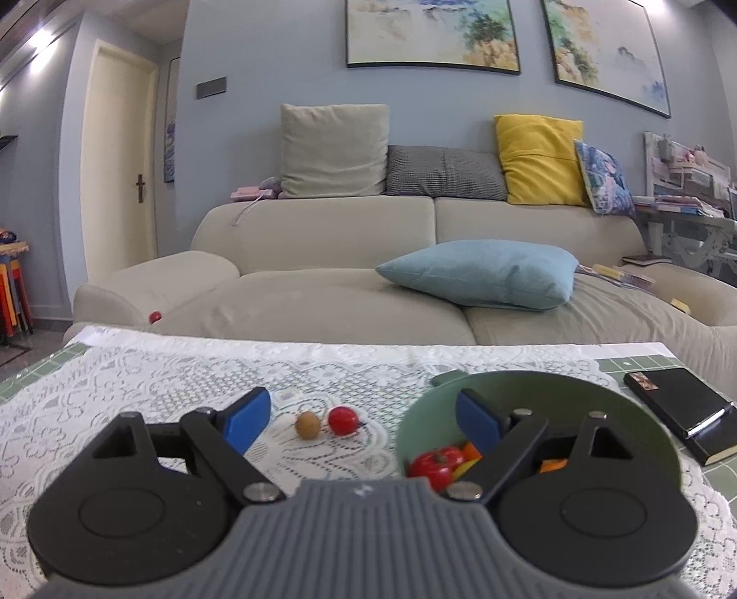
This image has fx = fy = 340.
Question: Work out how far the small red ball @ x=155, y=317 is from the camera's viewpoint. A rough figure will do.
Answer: Approx. 75 centimetres.

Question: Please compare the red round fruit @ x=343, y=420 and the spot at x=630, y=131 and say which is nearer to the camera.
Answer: The red round fruit @ x=343, y=420.

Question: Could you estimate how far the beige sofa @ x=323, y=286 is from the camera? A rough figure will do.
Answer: Approx. 88 centimetres.

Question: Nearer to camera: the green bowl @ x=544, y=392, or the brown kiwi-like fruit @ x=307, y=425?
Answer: The green bowl.

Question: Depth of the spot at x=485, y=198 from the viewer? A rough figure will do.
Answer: Approx. 124 centimetres.

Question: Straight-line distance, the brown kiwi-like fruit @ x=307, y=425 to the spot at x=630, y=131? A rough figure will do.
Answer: Approx. 193 centimetres.

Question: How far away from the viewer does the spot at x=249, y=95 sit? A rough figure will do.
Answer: Approx. 132 centimetres.

